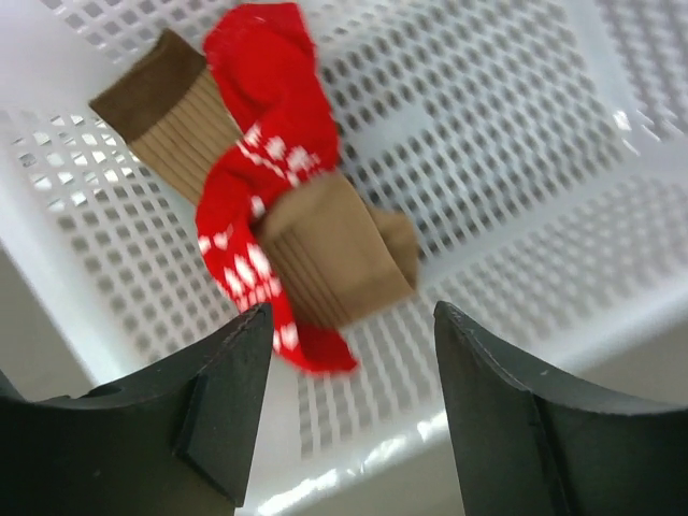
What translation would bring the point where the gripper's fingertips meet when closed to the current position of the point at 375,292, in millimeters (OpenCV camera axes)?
(15, 2, 106)

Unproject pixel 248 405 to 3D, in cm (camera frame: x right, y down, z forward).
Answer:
(-2.8, 4.1, 11.7)

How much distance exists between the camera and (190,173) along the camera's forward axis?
247 millimetres

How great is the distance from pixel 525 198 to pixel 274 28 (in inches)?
7.16

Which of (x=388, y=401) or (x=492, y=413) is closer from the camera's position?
(x=492, y=413)

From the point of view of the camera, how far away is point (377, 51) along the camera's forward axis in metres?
0.257

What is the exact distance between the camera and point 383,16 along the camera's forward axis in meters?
0.254

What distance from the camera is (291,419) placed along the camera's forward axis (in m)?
0.219

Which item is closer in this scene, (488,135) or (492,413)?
(492,413)

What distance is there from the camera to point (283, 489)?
191mm

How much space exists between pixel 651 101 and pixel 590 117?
0.106 ft

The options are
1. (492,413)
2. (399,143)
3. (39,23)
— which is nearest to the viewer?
(492,413)

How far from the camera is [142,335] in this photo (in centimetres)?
19.1

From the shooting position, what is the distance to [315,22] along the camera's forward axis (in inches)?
9.89

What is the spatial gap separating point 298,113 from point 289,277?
0.303 feet

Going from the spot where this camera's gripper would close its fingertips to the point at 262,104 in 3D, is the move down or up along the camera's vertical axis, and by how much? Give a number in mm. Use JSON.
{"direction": "up", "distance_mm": 103}

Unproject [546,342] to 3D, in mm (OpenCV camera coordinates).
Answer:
(91, 39, 192)

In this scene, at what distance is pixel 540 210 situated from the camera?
0.271 m

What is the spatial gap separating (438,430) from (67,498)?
162 mm

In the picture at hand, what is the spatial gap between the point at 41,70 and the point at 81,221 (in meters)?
0.075

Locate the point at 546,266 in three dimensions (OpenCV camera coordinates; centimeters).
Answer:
(11.1, 0.4, 23.5)

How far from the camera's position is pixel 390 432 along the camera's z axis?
7.58 inches

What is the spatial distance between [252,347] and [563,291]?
166 millimetres

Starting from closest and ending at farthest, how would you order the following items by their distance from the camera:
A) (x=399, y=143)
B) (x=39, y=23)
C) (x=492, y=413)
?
(x=492, y=413), (x=39, y=23), (x=399, y=143)

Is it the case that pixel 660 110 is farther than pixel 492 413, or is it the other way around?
pixel 660 110

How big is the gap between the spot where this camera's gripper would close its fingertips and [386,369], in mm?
87

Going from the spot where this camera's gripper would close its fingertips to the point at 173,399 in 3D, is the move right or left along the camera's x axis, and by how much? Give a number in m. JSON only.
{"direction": "left", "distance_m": 0.031}
